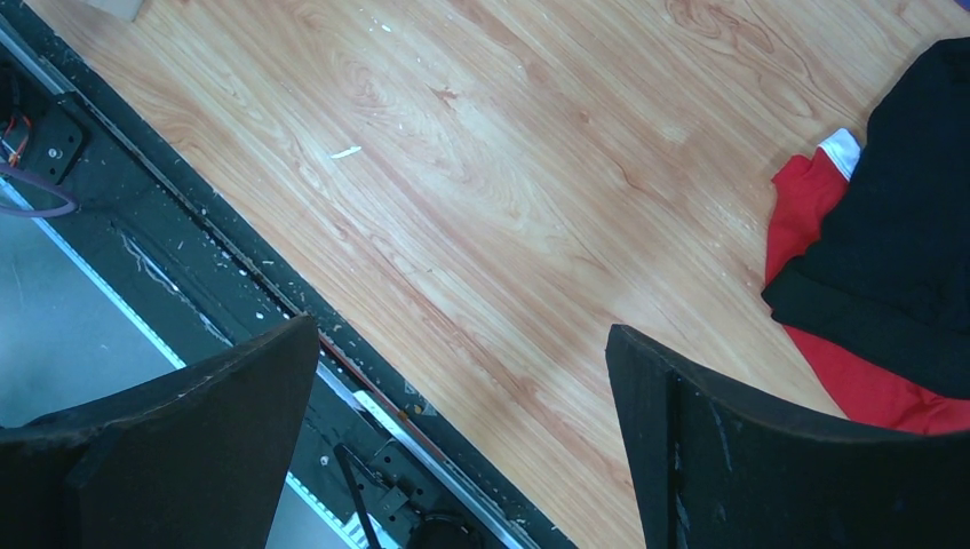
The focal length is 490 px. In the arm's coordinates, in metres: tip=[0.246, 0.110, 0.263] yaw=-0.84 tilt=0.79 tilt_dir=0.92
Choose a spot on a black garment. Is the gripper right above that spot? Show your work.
Black garment: at (874, 291)
Going straight down, the gripper lands at: (534, 261)
Gap right in the image ≈ 0.220 m
Gap up in the image ≈ -0.012 m
Image right, in the arm's axes = (cos(yaw), sin(yaw)) = (cos(-0.84), sin(-0.84)) = (0.667, -0.745)
Image up, in the arm's axes = (-sin(yaw), cos(yaw)) = (0.745, 0.667)
Move = gap right × image right + gap up × image up = 0.220 × (0.667, -0.745) + (-0.012) × (0.745, 0.667) = (0.138, -0.172) m
New position = tip + move = (0.246, 0.110) + (0.138, -0.172) = (0.384, -0.062) m
Distance to move = √(0.138² + (-0.172)²) = 0.221 m
Lined up (within 0.02 m)? 0.221 ≥ 0.02, so no
